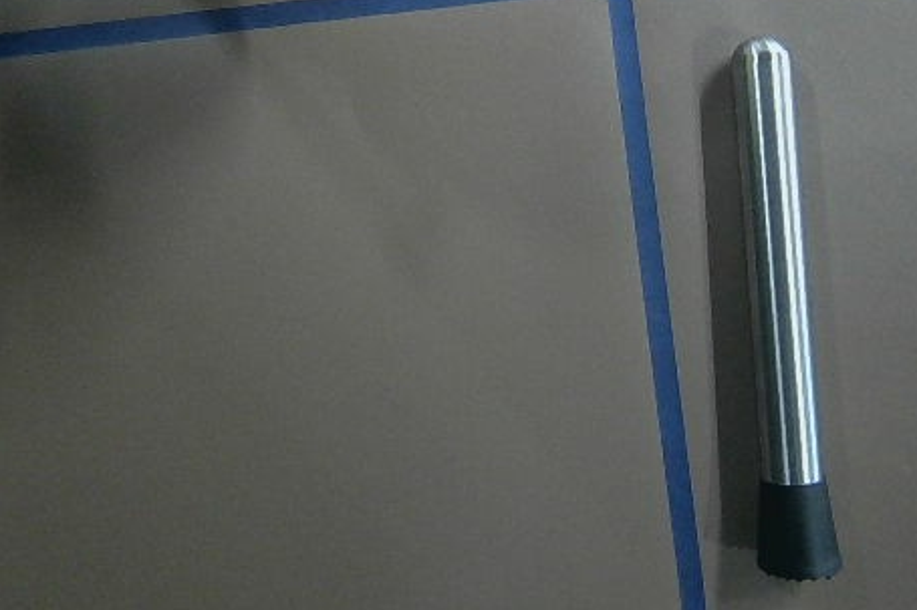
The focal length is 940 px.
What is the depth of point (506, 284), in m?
0.376
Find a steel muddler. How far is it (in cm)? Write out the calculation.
Position in the image: (778, 323)
Edges: (747, 44), (801, 580)
Apparent span = √((801 - 747)² + (580 - 44)²) = 539 px
Physical span ≈ 20.6 cm
Depth = focal length · physical span / apparent span = 940 · 20.6 / 539 = 35.9 cm
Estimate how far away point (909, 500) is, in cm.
37.8
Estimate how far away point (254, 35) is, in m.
0.377
